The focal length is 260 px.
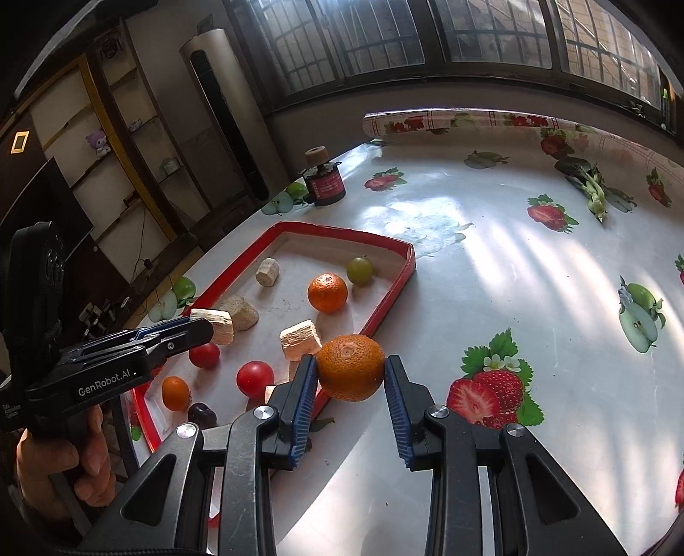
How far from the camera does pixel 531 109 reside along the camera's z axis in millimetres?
720

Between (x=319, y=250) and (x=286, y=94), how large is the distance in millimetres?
2095

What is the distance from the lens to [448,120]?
1.285 ft

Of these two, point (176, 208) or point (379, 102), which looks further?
point (176, 208)

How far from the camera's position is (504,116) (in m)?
0.329

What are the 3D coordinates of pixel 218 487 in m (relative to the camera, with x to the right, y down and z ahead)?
(-0.107, 0.159, 0.153)

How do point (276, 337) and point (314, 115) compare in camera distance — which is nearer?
point (276, 337)

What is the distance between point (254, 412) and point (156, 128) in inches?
85.16

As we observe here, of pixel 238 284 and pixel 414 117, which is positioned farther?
pixel 414 117

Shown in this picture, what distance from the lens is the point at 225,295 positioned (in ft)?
1.003

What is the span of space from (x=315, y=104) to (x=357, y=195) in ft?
4.995

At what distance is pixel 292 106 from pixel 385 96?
2.501 feet

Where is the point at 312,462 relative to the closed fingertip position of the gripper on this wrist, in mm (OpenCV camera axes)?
(-27, 84, 32)

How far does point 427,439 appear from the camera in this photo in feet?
0.233

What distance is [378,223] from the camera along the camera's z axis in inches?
13.06

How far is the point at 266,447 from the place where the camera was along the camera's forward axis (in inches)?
2.65

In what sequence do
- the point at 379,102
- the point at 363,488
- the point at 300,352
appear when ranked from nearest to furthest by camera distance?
the point at 363,488 → the point at 300,352 → the point at 379,102

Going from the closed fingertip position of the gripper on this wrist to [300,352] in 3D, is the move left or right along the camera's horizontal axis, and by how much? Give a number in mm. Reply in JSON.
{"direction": "left", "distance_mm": 40}

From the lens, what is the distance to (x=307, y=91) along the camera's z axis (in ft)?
4.762

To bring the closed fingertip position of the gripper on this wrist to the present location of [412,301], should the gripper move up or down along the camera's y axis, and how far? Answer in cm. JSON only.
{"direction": "up", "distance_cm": 3.0}

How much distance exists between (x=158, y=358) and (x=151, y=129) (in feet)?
6.848

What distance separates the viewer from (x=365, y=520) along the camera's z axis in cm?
12.4

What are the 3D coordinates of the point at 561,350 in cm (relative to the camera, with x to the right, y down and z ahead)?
(16.9, 4.4, 15.5)

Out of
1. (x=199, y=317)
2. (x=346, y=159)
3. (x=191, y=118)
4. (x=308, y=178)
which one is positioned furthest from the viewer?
(x=191, y=118)

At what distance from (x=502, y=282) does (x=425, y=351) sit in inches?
4.01

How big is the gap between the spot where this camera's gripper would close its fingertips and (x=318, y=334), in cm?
10.9

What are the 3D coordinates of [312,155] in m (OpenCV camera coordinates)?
(-0.054, -0.208, 0.352)
